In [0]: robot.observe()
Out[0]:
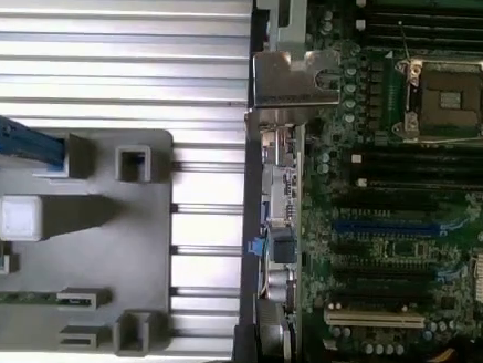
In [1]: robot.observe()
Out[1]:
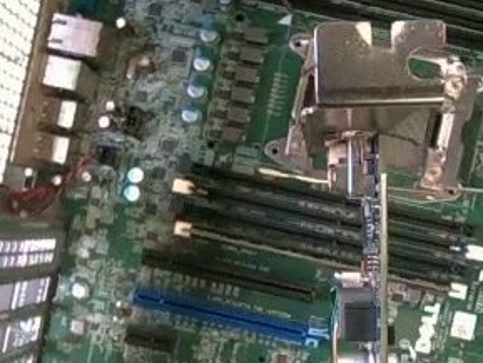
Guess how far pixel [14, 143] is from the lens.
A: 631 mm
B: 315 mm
B
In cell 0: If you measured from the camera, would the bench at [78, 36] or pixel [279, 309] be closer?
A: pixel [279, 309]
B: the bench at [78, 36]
A
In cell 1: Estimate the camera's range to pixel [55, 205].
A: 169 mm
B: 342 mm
B
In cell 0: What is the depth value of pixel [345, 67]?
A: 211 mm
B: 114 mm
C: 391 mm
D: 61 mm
C
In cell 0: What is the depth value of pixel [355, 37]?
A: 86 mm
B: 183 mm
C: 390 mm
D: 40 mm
C
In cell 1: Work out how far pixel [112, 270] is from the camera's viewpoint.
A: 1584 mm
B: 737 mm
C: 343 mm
C
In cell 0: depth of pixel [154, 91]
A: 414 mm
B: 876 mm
A
